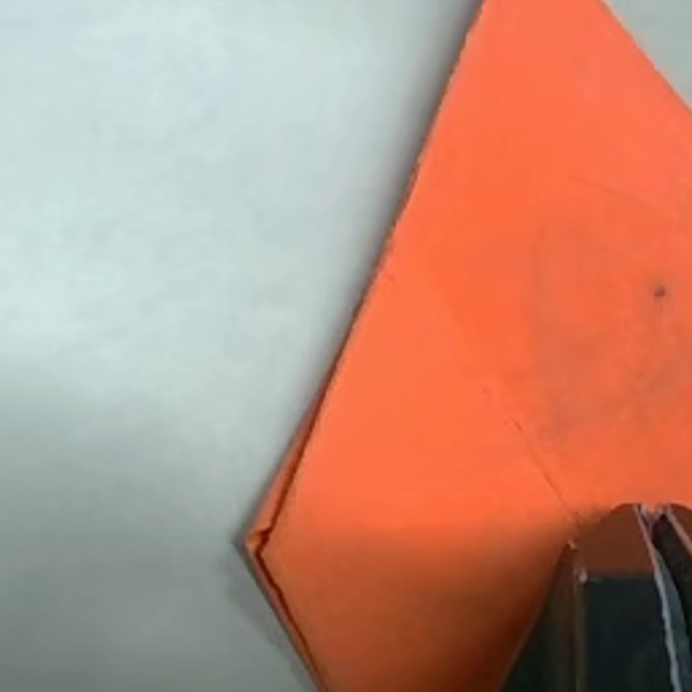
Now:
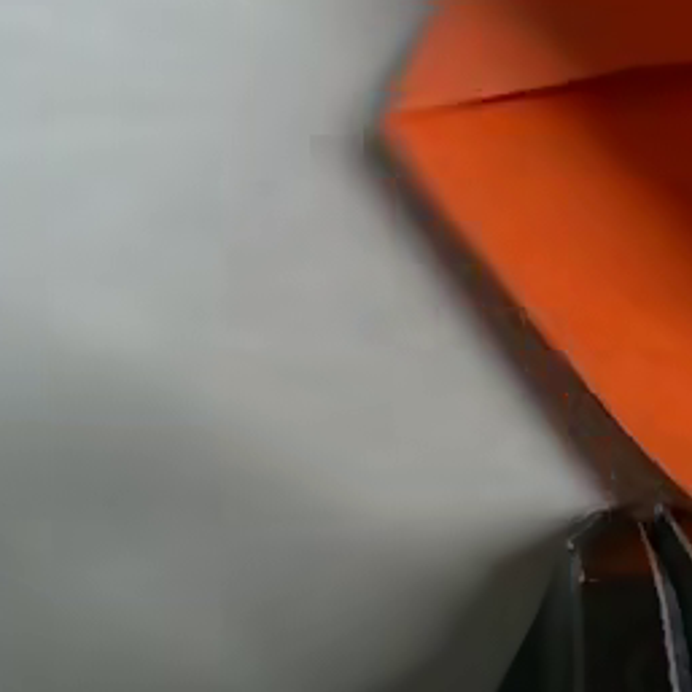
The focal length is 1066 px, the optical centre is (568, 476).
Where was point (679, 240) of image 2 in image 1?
out of view
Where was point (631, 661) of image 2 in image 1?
on the gripper
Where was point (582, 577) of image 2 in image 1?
on the gripper
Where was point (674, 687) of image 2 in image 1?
on the gripper
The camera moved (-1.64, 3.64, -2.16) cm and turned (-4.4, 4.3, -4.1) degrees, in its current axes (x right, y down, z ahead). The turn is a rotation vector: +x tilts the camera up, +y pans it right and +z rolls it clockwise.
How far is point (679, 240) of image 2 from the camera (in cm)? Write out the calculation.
Match in image 1: out of view, so can't triangulate
Depth ≈ 10.9 cm
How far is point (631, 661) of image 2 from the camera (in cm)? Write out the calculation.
Match in image 1: it moves with the camera, so can't triangulate
Depth ≈ 6.8 cm
